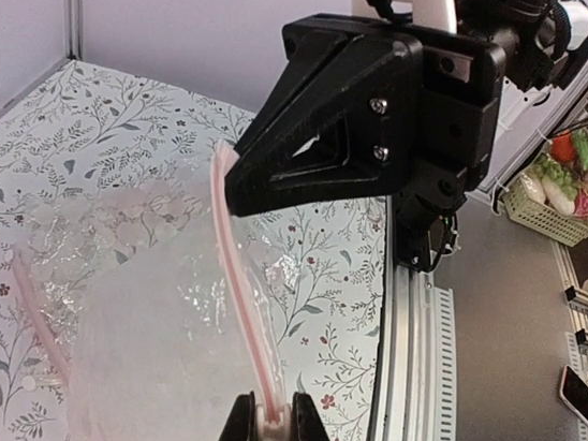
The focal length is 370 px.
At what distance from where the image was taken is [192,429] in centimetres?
32.7

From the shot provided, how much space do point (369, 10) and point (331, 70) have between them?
50mm

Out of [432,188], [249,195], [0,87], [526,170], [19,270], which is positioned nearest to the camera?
[249,195]

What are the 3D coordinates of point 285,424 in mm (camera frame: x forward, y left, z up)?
(83, 1, -52)

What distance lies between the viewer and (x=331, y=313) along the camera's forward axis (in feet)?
1.541

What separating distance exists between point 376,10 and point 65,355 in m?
0.414

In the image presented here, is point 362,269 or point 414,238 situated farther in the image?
point 414,238

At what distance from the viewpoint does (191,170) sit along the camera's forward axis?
54.6 cm

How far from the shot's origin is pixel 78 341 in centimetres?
34.0

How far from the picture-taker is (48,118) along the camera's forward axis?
1.700 ft

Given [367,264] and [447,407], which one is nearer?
[447,407]

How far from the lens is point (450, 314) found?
53.0 centimetres

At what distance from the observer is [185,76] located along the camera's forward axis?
2.325 feet

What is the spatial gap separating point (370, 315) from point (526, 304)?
370 mm

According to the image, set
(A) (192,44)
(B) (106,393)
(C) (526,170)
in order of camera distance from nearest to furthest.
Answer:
1. (B) (106,393)
2. (A) (192,44)
3. (C) (526,170)

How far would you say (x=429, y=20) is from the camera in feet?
0.415

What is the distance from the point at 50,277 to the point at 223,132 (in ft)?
1.244

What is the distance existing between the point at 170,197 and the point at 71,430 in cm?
33.3

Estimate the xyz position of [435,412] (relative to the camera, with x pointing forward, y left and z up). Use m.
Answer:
(0.421, -0.192, -0.255)

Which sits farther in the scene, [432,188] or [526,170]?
[526,170]

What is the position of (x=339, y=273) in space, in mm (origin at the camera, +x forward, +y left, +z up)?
(514, -65, -74)

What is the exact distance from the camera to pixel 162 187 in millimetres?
507

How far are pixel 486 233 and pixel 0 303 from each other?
834 millimetres
